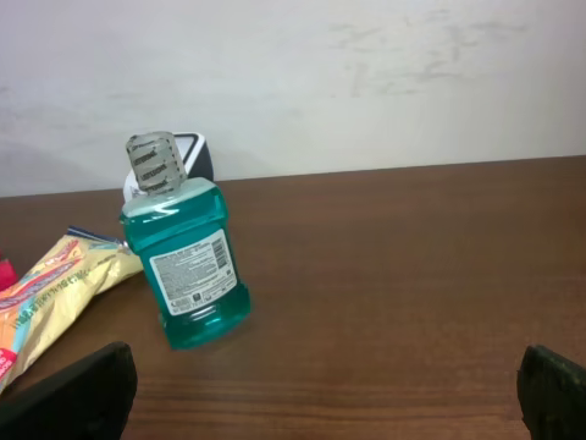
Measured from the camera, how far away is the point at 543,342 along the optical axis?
287 mm

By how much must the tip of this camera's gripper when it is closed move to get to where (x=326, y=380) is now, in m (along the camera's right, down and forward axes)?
(0.018, 0.084, 0.197)

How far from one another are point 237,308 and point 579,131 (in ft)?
1.80

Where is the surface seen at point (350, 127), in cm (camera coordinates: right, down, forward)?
(8.8, -13.9, 59.0)

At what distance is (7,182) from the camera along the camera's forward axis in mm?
720

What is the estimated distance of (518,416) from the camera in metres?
0.24

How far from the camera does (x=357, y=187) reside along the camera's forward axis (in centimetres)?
56.9

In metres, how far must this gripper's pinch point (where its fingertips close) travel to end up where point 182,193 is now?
0.22

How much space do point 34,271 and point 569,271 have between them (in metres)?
0.53

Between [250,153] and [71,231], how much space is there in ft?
0.88

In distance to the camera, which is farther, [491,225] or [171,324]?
[491,225]

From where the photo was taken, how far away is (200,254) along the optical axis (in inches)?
12.07

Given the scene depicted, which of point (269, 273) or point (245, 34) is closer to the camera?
point (269, 273)

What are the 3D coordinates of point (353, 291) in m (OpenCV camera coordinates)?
(0.058, 0.068, 0.373)

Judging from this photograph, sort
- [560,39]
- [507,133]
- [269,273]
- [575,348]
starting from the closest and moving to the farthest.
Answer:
[575,348] → [269,273] → [560,39] → [507,133]

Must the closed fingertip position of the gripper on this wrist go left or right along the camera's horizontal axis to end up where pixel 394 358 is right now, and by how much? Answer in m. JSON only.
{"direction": "right", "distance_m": 0.071}

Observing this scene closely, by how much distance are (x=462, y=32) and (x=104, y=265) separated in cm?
51.6

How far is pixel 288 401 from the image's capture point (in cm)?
28.2

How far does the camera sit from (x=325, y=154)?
0.62m

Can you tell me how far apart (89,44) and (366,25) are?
1.282 ft

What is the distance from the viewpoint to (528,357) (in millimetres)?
87

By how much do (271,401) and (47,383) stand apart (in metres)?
0.23

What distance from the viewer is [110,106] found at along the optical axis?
62.5 cm

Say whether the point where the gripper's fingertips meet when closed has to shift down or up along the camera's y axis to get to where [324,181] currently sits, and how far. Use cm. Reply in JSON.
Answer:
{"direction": "up", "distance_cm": 9.3}

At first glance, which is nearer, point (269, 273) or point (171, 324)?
point (171, 324)

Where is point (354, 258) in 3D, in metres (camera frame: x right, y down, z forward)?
(0.067, 0.041, 0.421)

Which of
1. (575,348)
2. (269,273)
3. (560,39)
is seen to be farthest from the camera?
(560,39)
